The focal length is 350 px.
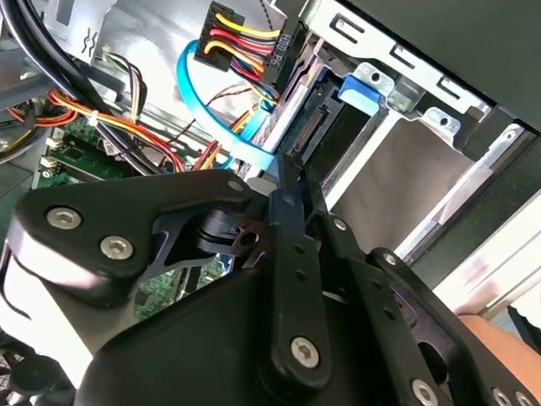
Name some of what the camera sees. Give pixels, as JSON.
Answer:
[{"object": "power plug", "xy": [281, 59]}, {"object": "light-blue cable", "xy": [198, 103]}]

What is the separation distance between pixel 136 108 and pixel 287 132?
131 millimetres

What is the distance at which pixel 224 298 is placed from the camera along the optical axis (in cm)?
7.6

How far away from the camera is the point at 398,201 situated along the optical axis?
23.1cm

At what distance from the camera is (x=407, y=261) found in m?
0.17

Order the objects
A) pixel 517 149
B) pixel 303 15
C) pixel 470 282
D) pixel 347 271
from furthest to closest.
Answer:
pixel 470 282
pixel 517 149
pixel 303 15
pixel 347 271

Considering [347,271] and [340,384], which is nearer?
[340,384]

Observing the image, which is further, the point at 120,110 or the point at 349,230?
the point at 120,110

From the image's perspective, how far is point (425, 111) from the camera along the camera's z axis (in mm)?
147

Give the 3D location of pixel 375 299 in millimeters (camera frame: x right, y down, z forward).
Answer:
(26, 24, 88)

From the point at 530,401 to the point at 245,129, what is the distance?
0.20m

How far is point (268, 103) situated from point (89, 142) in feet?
0.61

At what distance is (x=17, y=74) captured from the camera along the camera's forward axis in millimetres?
220

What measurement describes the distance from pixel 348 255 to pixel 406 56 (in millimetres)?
75

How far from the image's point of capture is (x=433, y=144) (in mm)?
213

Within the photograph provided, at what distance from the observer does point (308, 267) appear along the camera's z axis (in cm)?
8.8

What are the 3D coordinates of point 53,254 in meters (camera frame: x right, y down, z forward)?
(-0.040, 0.010, 0.064)

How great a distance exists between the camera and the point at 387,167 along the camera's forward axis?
262 millimetres
